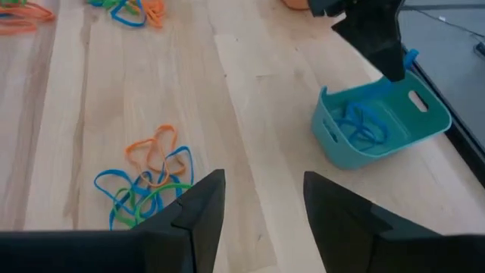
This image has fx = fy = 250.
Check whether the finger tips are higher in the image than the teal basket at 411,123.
No.
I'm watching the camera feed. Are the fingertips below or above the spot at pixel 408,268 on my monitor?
In the image, the fingertips are above the spot at pixel 408,268.
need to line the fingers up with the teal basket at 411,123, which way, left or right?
Right, I think.
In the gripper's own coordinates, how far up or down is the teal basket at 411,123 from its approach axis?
Go 4.5 cm down.
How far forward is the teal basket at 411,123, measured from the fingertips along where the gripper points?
I'd say 22.6 cm.
